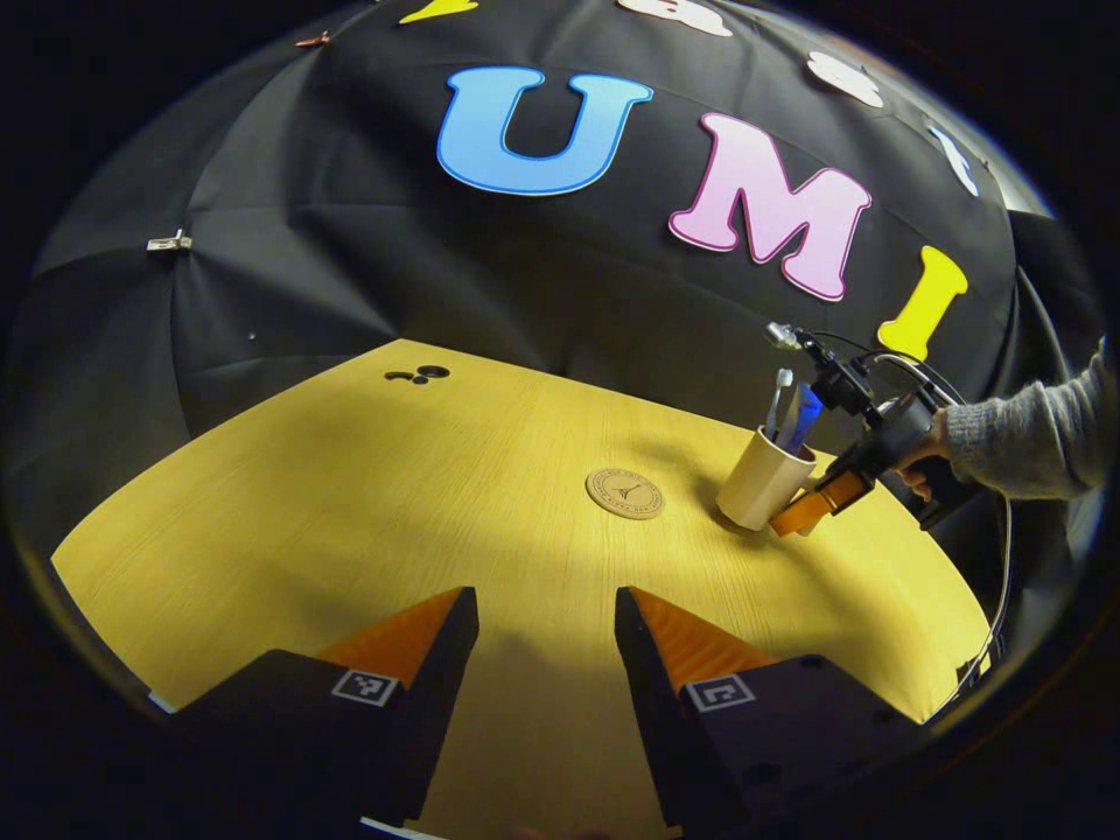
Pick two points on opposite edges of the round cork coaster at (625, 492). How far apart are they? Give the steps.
True span ≈ 9.4 cm
Edges: (587, 479), (663, 507)
Apparent span = √((663 - 587)² + (507 - 479)²) = 81 px
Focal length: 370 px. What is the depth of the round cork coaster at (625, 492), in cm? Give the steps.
Distance from the camera = focal length · true span / apparent span = 370 · 9.4 / 81 = 42.9 cm
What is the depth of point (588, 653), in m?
0.212
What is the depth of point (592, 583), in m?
0.279
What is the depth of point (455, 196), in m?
0.471
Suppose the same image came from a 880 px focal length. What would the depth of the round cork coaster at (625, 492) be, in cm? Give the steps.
Distance from the camera = focal length · true span / apparent span = 880 · 9.4 / 81 = 102.1 cm
